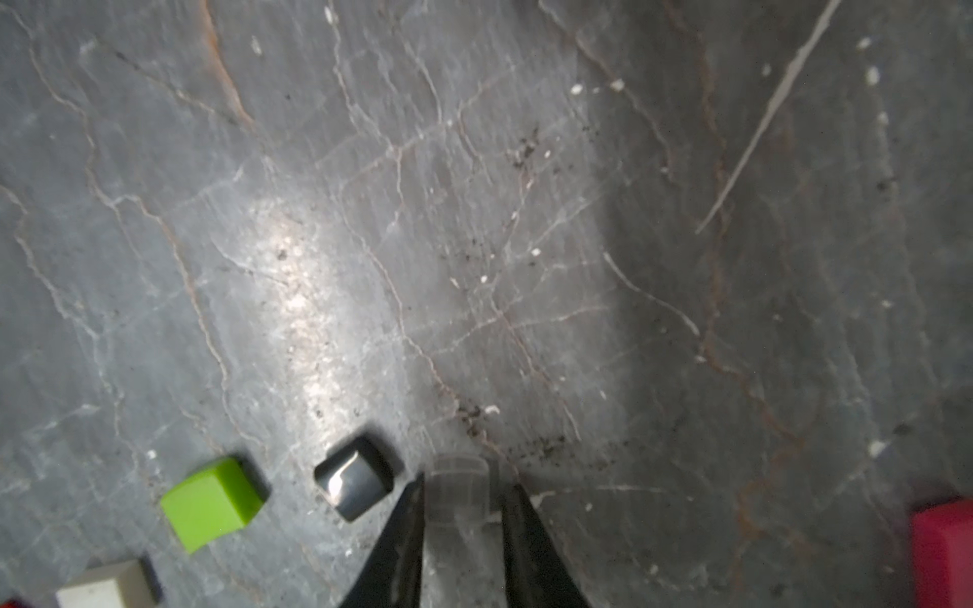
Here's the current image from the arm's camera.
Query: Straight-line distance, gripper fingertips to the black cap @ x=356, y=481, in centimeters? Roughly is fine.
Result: 3cm.
